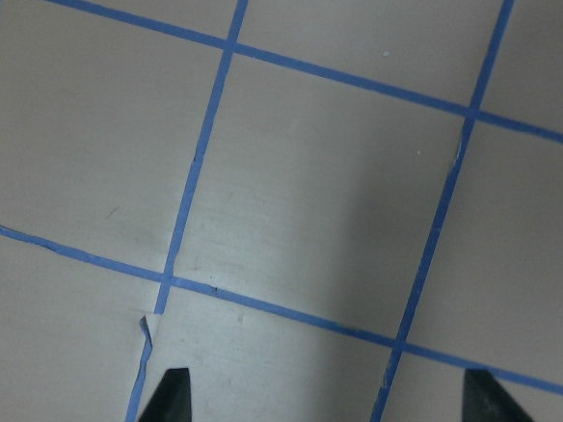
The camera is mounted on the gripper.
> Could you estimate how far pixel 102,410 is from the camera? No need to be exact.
~48 cm
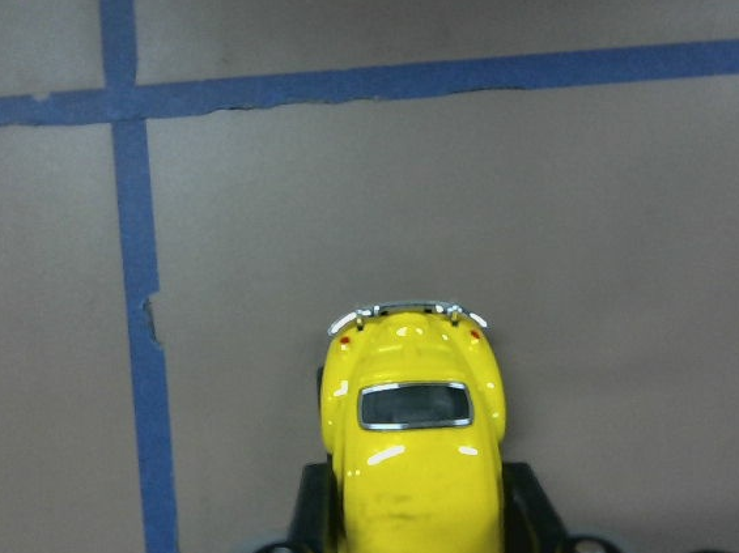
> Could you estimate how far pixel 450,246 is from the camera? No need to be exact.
~17 cm
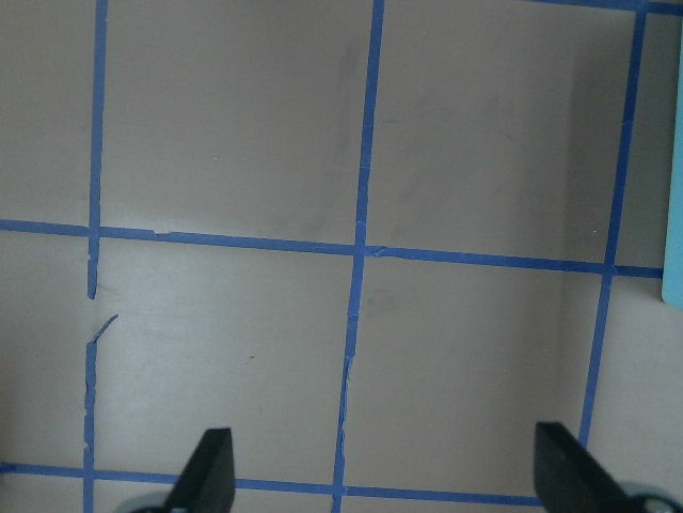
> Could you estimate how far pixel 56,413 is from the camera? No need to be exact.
~48 cm
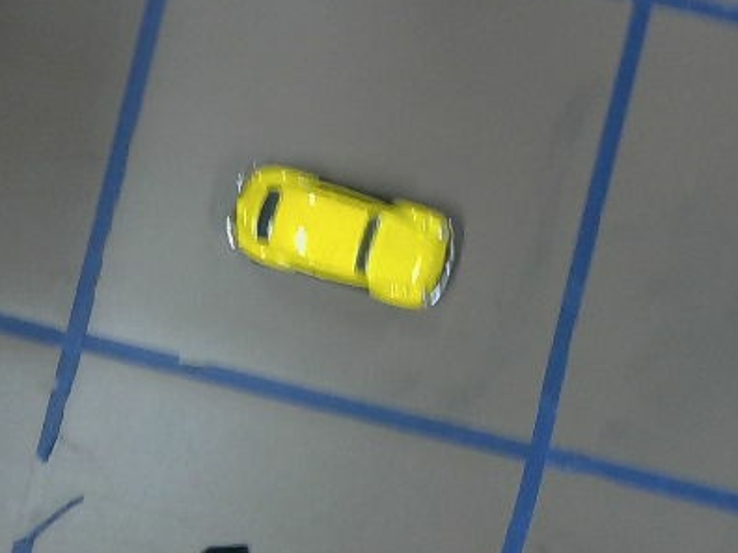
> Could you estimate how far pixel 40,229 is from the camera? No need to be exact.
~46 cm
